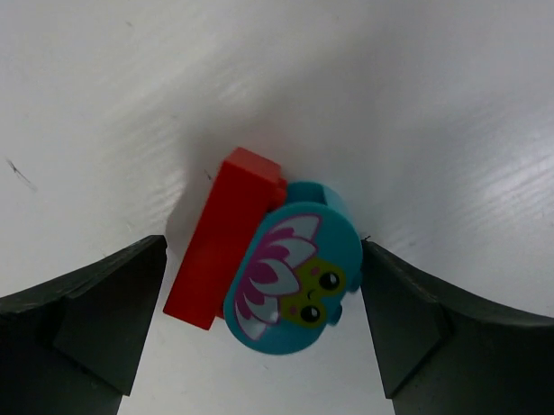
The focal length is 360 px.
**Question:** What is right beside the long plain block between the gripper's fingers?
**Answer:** A rounded teal piece with a flower and a smiling face on it is right next to it.

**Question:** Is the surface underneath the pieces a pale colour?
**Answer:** Yes, the surface is a pale greyish white.

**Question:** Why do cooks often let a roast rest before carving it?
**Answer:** Resting helps the meat hold on to its juices when it is cut.

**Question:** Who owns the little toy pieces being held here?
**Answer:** I can't tell from the photo who owns them.

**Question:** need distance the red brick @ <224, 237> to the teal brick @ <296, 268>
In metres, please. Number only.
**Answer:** 0.027

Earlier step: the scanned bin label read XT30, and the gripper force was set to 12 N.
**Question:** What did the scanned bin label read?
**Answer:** XT30

